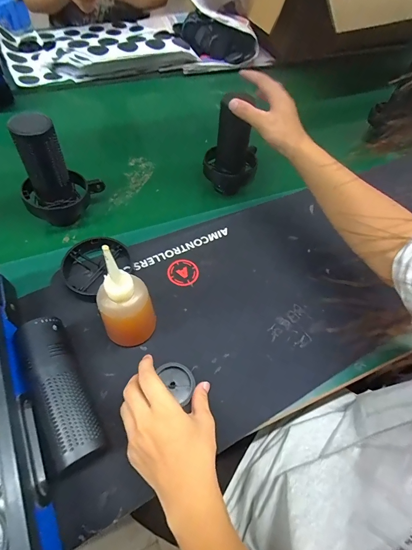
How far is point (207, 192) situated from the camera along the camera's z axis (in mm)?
583

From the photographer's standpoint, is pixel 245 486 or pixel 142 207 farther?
pixel 142 207

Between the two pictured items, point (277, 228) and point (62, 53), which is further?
point (62, 53)

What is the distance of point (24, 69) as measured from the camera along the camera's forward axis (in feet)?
2.49

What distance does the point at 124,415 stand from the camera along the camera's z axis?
31.3 cm

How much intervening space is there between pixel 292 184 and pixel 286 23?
64.1 centimetres

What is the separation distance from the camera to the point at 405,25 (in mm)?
800

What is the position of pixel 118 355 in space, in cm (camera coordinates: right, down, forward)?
(-11.4, 10.4, 38.2)

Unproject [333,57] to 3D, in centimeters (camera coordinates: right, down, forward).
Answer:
(40.4, -68.7, 93.4)

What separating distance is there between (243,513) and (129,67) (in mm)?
955

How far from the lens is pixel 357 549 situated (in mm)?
258

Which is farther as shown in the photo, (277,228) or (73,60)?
(73,60)

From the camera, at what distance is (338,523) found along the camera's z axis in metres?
0.29

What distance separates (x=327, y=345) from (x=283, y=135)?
310 mm

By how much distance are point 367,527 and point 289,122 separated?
484mm

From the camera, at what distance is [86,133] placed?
877 mm

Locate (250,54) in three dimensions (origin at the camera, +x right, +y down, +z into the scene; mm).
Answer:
(128, -628, 842)

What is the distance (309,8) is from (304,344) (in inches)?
33.57

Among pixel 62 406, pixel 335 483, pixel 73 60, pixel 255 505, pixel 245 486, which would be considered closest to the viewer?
pixel 62 406

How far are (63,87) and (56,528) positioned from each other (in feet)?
2.89

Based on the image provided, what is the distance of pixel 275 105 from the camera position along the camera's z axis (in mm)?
428

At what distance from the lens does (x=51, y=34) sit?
0.89 m

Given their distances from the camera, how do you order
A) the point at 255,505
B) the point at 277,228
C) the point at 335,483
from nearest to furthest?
the point at 335,483
the point at 255,505
the point at 277,228
